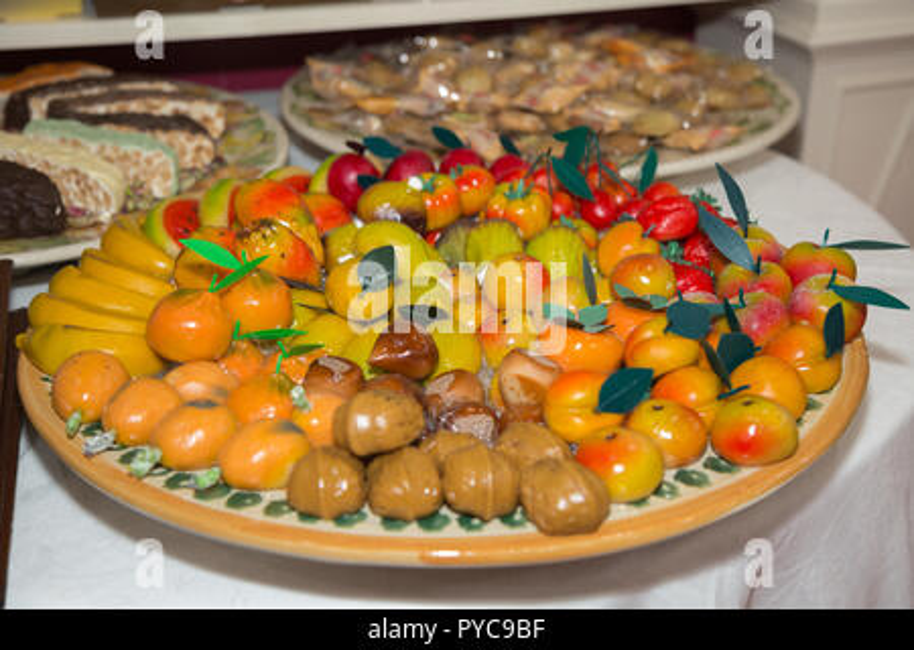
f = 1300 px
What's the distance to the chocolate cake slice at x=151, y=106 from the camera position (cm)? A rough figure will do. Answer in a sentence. Its depth is about 102 centimeters.
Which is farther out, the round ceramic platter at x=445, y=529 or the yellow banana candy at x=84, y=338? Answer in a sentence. The yellow banana candy is further.
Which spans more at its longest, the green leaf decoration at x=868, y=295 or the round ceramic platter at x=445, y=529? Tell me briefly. Larger one: the round ceramic platter.
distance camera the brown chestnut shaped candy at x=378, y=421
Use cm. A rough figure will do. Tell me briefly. 60 centimeters.
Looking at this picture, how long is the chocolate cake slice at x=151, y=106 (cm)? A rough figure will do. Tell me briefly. Best guess, 13 centimeters.
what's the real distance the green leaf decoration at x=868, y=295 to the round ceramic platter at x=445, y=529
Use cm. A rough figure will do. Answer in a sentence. It's about 25 centimeters.
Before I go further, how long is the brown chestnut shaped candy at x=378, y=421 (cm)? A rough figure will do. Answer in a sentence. It's about 4 centimeters long.
